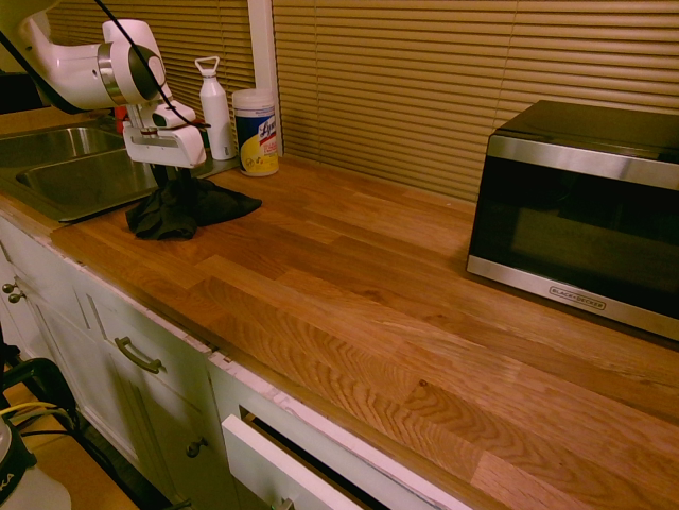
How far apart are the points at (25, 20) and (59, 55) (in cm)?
12.8
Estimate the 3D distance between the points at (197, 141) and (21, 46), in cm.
28.5
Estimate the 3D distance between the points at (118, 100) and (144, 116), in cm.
8.2
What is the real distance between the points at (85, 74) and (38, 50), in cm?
6.5
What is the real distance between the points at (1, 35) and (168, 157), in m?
0.31
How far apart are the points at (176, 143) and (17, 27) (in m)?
0.29
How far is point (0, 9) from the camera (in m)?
0.50
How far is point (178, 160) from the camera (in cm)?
80.3
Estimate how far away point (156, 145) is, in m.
0.82
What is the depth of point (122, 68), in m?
0.65
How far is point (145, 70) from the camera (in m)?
0.67
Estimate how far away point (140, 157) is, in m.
0.86
